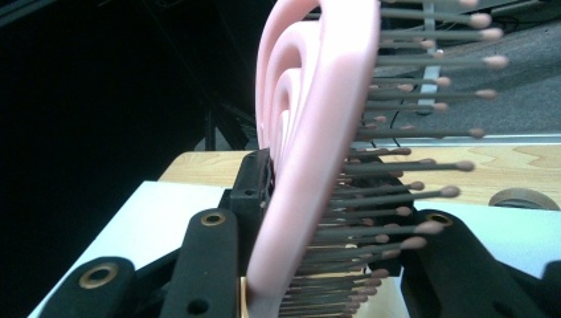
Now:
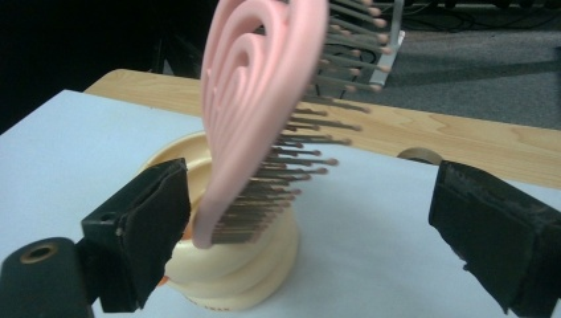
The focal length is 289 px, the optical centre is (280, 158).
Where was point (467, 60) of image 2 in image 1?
[523, 62]
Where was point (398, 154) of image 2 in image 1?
[490, 199]
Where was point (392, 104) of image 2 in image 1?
[448, 125]
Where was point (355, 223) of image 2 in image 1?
hidden
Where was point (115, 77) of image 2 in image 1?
[183, 161]
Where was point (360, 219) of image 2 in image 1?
hidden
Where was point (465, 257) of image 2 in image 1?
on the gripper
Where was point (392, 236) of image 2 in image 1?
hidden
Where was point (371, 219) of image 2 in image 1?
hidden
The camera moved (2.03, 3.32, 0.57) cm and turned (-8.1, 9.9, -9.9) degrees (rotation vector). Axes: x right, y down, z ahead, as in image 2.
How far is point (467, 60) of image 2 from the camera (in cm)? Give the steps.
Same point in image 1: (523, 62)
Lens distortion: small
Corrected for the turn = (523, 62) rotated by (8.1, -9.9, 9.9) degrees = (471, 66)
Disparity in y = 66 - 60 = 6 px, too small to triangulate
Depth: about 137.2 cm
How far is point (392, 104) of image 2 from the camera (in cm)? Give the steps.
Same point in image 1: (448, 125)
Lens distortion: small
Corrected for the turn = (448, 125) rotated by (8.1, -9.9, 9.9) degrees = (396, 111)
Disparity in y = 111 - 104 = 7 px, too small to triangulate
Depth: about 126.0 cm
